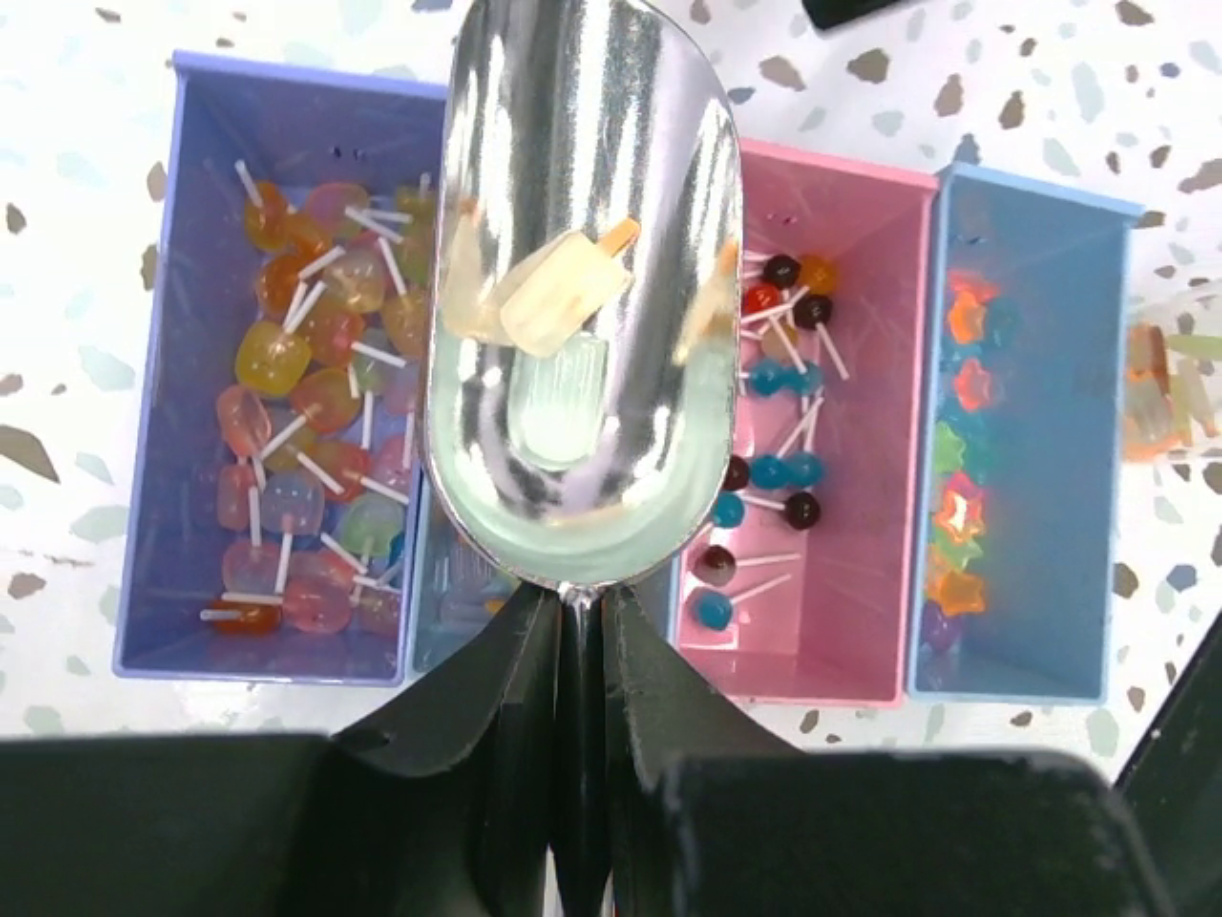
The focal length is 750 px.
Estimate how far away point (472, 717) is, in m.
0.08
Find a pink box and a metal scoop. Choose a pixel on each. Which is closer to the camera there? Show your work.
Pink box: pixel (821, 639), depth ≈ 27.3 cm
Metal scoop: pixel (579, 457), depth ≈ 12.6 cm
Comparison: 12.6 < 27.3
Closer to the camera: metal scoop
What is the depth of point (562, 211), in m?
0.12
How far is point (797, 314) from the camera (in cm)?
29.2
